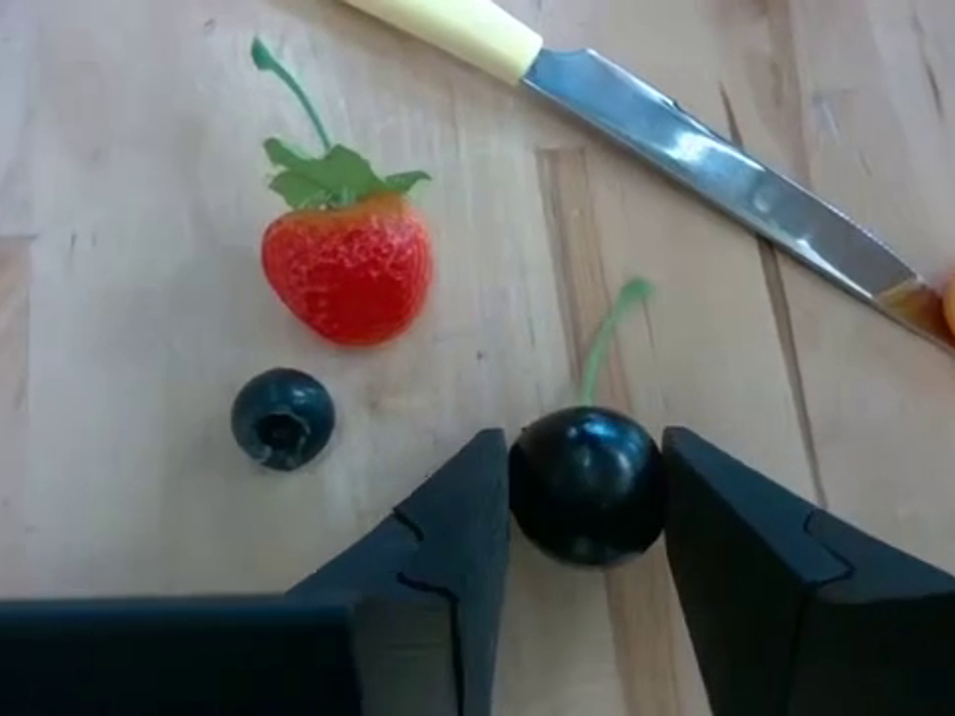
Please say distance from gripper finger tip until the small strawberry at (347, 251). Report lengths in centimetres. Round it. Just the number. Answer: 5
